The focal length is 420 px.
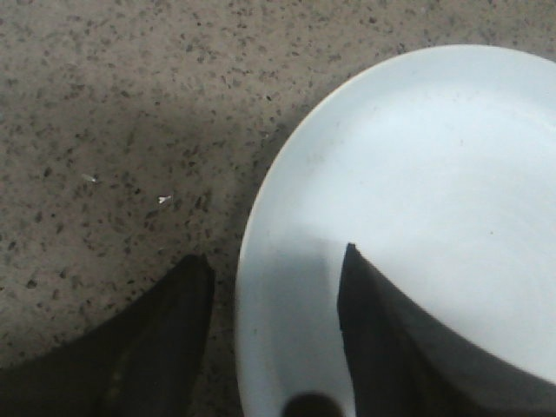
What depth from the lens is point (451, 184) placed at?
167mm

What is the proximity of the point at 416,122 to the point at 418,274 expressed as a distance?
0.191 feet

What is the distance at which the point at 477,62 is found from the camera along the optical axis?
0.543 feet

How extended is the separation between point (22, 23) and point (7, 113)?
0.03 metres

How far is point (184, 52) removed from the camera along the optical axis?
15.8 cm

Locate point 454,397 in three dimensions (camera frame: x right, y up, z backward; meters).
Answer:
(0.025, -0.030, -0.062)

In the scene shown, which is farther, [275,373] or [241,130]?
[241,130]

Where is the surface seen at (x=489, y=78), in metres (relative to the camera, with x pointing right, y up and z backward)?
(0.084, 0.044, -0.171)

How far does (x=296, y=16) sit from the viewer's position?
17.1 cm

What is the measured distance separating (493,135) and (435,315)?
7.8 centimetres

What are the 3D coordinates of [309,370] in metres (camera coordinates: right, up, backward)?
(0.010, -0.059, -0.138)

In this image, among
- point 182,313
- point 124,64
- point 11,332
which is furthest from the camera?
point 124,64

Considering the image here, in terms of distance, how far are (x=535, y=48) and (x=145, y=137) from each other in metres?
0.17

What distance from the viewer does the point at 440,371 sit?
6.8 centimetres

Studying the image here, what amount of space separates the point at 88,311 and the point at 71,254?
18mm

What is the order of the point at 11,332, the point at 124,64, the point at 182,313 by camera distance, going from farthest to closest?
the point at 124,64 > the point at 11,332 > the point at 182,313

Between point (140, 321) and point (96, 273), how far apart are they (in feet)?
0.19

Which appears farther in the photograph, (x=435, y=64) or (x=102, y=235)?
(x=435, y=64)

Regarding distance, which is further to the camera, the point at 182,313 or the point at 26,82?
the point at 26,82

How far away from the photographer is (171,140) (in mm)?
149

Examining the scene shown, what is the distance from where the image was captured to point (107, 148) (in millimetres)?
143

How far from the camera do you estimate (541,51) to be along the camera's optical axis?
7.57 inches

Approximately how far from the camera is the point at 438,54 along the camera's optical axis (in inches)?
6.28
